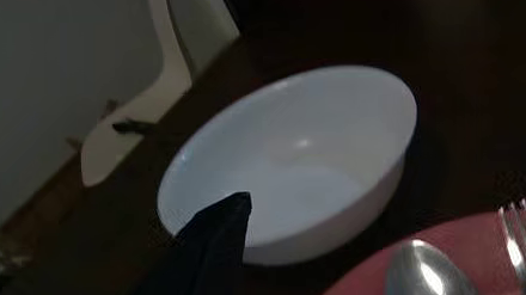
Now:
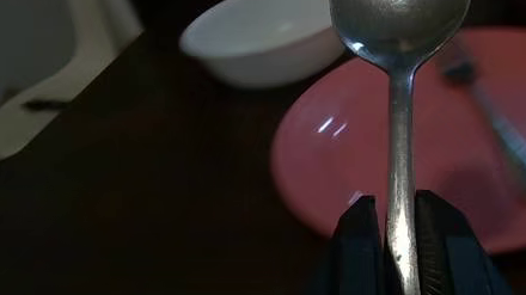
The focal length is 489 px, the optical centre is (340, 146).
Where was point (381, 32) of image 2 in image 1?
moved
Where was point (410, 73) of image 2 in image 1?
moved
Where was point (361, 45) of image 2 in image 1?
moved
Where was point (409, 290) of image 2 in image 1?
moved
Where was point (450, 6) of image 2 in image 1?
moved
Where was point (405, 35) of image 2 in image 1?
moved
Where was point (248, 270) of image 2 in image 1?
out of view
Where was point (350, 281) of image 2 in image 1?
on the gripper
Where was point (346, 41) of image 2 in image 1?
moved
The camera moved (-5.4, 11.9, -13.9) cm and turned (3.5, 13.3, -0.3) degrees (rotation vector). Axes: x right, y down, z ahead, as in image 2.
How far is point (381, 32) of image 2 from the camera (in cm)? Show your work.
In image 1: it moved, so can't triangulate
Depth ≈ 13.1 cm
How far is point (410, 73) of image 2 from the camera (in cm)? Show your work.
In image 1: it moved, so can't triangulate
Depth ≈ 13.1 cm
